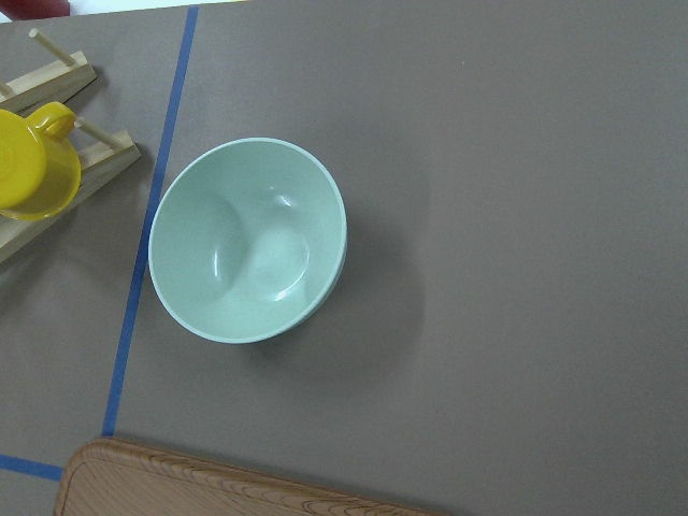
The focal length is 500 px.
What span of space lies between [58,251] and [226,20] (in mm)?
244

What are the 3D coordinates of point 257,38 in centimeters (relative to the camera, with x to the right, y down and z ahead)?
(-7.4, -18.8, 42.3)

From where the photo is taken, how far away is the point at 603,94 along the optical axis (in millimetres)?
339

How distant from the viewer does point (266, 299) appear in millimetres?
356

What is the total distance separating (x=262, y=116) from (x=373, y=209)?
0.124 metres

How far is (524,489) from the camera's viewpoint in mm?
294

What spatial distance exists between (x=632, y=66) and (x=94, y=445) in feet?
1.512

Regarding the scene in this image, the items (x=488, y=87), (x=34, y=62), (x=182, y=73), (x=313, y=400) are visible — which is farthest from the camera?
(x=34, y=62)

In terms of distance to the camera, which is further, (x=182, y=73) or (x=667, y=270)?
(x=182, y=73)

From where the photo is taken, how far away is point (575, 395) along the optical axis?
30.0 cm

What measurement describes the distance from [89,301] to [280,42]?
10.32 inches

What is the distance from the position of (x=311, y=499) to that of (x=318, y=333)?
105 mm

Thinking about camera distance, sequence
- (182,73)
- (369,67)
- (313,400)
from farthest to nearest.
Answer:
(182,73)
(369,67)
(313,400)

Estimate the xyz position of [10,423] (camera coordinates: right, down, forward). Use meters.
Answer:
(-0.262, 0.127, 0.390)

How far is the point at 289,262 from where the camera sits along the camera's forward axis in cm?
36.0

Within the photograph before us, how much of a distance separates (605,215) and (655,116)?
76mm

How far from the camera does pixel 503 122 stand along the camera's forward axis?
35.2 cm

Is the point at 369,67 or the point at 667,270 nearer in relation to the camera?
the point at 667,270

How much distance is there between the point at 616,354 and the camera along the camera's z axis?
30.0 cm

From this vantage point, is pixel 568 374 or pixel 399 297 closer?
pixel 568 374

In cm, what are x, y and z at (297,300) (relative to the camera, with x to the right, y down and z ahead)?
(-3.3, 2.7, 34.8)

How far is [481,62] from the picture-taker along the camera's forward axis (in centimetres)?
36.7

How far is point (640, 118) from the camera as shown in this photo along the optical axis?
329 mm
